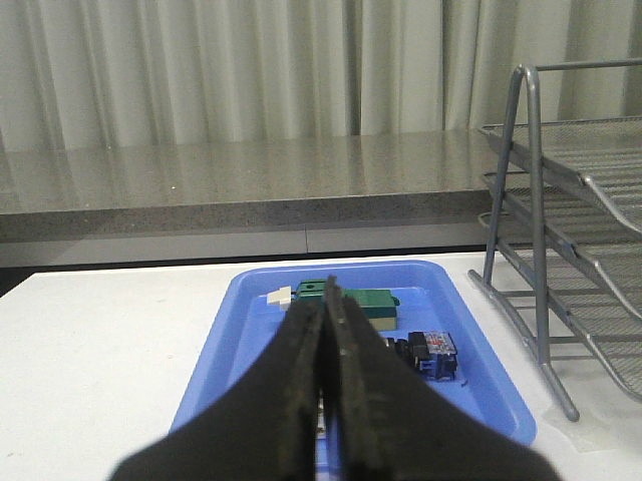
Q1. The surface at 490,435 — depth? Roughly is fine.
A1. 6 cm

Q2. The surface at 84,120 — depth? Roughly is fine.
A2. 131 cm

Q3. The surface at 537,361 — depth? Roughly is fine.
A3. 44 cm

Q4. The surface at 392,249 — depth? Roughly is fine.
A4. 74 cm

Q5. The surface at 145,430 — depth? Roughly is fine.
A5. 41 cm

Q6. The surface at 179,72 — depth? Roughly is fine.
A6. 128 cm

